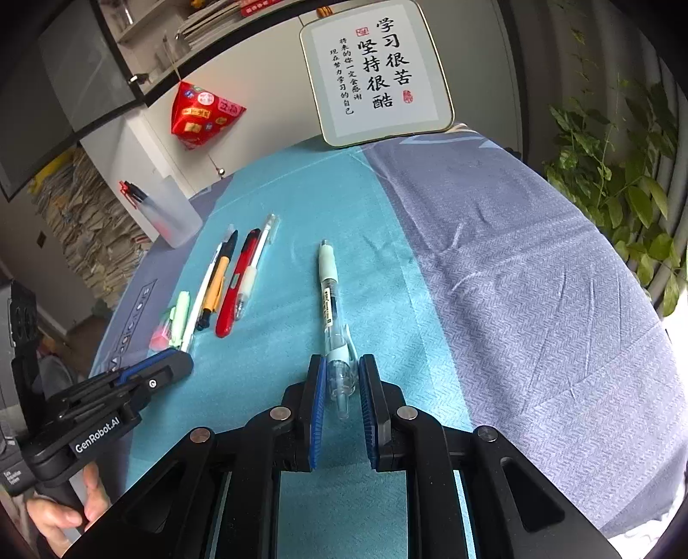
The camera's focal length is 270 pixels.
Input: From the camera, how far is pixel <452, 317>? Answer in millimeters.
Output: About 133 mm from the camera.
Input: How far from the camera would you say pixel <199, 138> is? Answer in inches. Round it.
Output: Roughly 20 in.
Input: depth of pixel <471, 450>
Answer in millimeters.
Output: Around 62 mm.
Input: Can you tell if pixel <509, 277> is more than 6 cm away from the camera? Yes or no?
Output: yes
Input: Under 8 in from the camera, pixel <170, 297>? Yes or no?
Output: no
